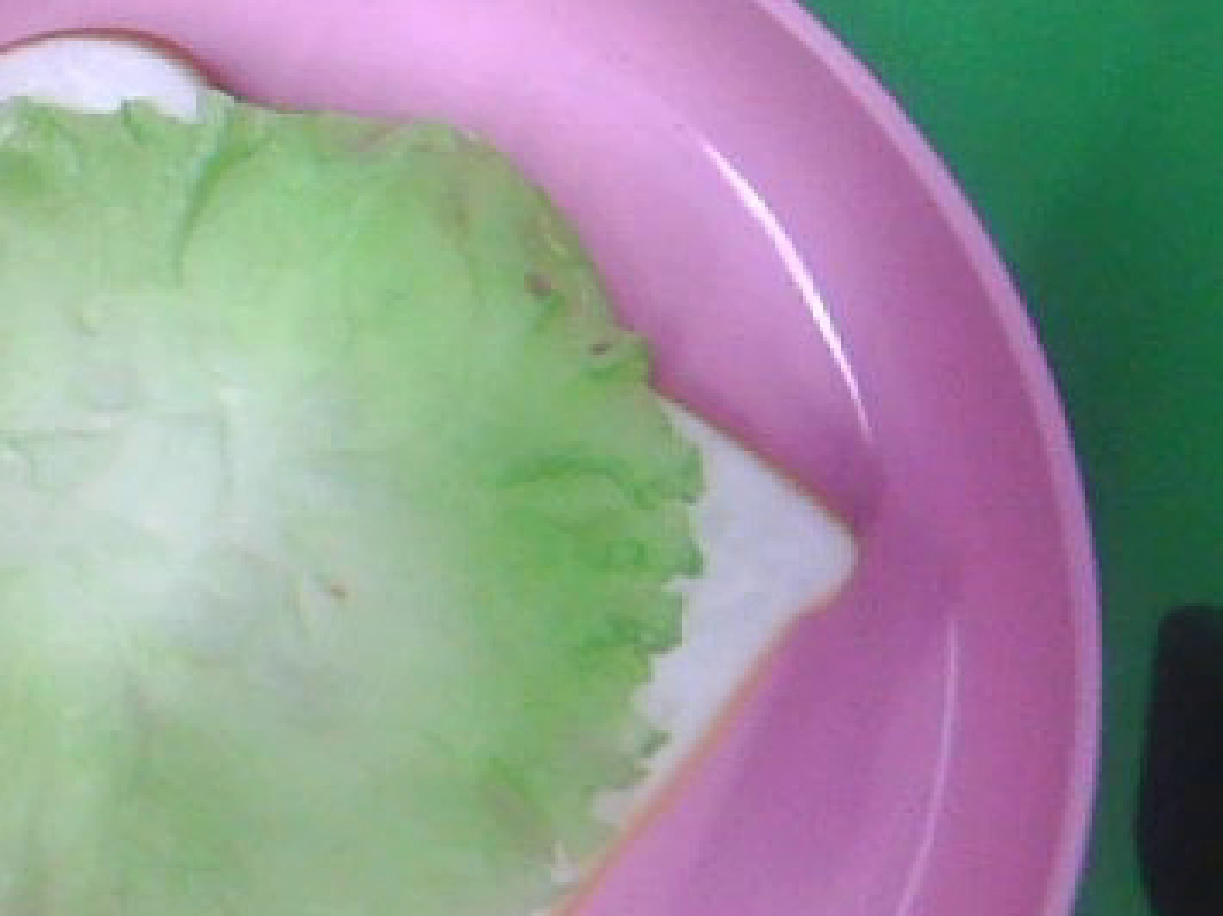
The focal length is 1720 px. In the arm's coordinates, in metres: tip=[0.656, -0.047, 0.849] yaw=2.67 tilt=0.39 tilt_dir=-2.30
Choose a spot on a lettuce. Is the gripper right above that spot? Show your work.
Lettuce: at (208, 580)
Going straight down, the gripper lands at: (371, 573)
Gap right in the picture ~ -0.020 m
Gap up in the picture ~ -0.001 m
Picture right, in the arm's axes = (cos(yaw), sin(yaw)) = (cos(2.67), sin(2.67)) = (-0.891, 0.454)
Picture up, in the arm's axes = (-sin(yaw), cos(yaw)) = (-0.454, -0.891)
Move = gap right * picture right + gap up * picture up = -0.020 * (-0.891, 0.454) + (-0.001) * (-0.454, -0.891) = (0.018, -0.008) m
Target = tip + move = (0.656, -0.047) + (0.018, -0.008) = (0.674, -0.055) m
Length of the move = sqrt(0.018**2 + (-0.008)**2) = 0.01970 m
Lined up (within 0.02 m)? 0.01970 < 0.02, so yes
